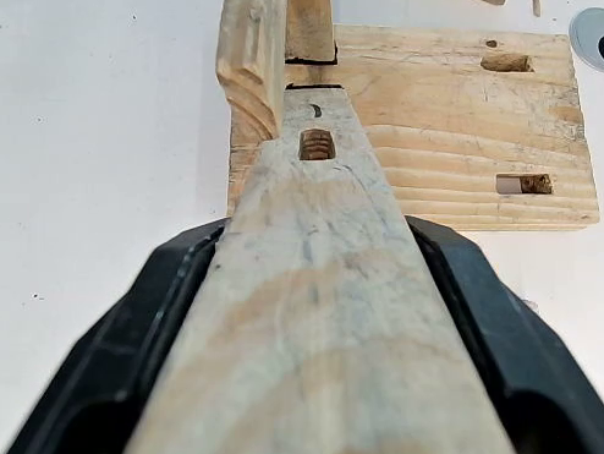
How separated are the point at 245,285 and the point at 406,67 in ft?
0.559

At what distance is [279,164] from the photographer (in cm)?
8.8

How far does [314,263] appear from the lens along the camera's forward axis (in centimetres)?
6.6

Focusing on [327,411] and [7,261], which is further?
[7,261]

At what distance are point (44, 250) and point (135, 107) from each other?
104 millimetres

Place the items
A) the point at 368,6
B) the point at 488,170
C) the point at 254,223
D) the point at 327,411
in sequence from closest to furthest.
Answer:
the point at 327,411 < the point at 254,223 < the point at 488,170 < the point at 368,6

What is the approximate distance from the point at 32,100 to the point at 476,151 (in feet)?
0.894

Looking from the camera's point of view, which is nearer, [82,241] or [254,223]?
[254,223]

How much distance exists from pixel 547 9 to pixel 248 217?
319mm

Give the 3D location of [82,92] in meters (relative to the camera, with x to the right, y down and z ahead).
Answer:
(-0.144, -0.088, 0.245)

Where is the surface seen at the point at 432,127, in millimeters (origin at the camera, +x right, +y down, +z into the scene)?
(65, -50, 183)

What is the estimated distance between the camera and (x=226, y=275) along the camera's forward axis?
6.5 centimetres

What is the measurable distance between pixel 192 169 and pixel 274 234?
18.4cm

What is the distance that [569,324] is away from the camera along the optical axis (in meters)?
0.231

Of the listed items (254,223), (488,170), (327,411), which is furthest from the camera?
(488,170)

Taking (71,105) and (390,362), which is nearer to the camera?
(390,362)

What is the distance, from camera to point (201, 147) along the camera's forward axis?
0.241 metres

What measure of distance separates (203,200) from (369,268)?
188 mm

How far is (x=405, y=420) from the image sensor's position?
5.1cm

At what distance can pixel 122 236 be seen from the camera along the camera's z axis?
0.756 feet

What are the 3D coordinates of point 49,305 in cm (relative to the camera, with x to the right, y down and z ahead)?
(-14.7, 4.6, 22.3)

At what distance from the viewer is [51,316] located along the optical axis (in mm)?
222

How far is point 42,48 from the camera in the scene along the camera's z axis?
0.249 m
